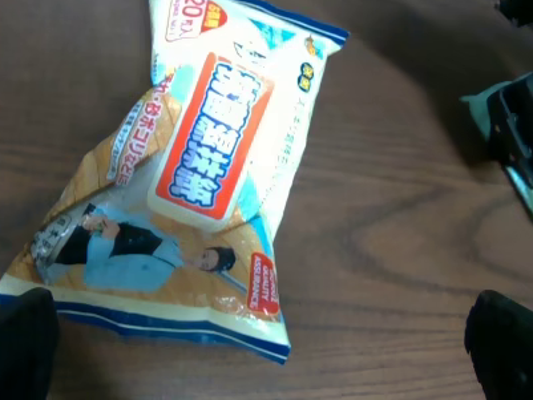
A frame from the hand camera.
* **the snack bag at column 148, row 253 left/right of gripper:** Left
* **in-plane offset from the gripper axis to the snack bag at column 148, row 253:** 0.052 meters to the left / 0.057 meters down
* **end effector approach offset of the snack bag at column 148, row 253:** 0.093 meters
